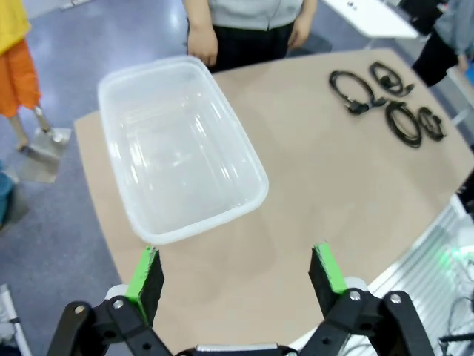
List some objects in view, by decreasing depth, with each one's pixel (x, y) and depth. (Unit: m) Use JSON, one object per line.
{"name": "white table", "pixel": [374, 19], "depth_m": 1.065}
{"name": "black coiled cable", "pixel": [392, 82], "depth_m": 0.798}
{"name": "black coiled cable", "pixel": [432, 124], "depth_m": 0.754}
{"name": "black coiled cable", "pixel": [412, 140], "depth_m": 0.669}
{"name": "black coiled cable", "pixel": [355, 107], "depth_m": 0.649}
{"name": "white table", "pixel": [337, 178], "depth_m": 0.571}
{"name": "clear plastic bin", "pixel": [184, 165], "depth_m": 0.513}

